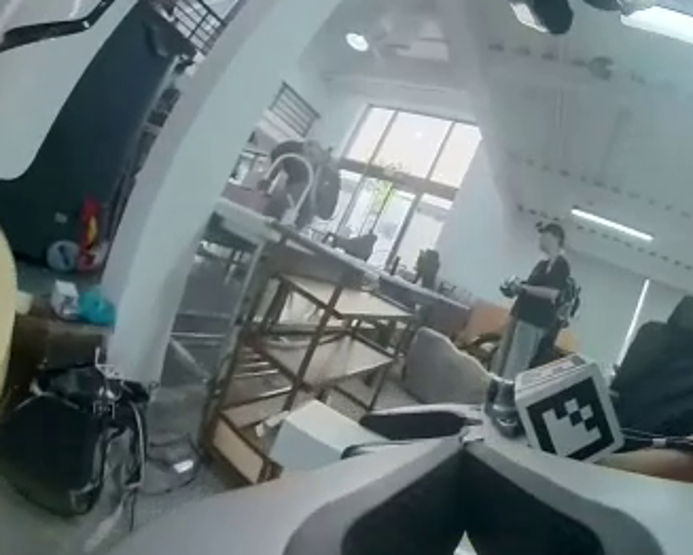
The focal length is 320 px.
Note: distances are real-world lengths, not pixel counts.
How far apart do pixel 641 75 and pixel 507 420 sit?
288.9 cm

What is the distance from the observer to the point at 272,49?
3.028 feet

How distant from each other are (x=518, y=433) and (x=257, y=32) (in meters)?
1.149

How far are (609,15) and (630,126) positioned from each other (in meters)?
1.172

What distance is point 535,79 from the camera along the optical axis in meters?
2.341

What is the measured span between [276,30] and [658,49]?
239.5 cm

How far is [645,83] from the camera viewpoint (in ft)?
4.892

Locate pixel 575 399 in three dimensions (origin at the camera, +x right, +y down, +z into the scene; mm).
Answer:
(144, 84, 165)

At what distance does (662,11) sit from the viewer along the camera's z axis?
804mm

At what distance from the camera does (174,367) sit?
112.6 centimetres

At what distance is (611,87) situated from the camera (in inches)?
70.29

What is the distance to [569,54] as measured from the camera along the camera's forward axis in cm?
182.0

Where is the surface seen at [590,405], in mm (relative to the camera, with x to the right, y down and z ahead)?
(155, 90, 161)

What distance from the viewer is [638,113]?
69.43 inches

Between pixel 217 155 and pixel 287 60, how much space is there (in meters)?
0.372

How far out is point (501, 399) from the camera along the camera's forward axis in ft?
0.722

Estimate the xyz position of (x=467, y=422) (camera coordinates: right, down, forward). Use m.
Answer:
(0.090, 0.118, 0.230)
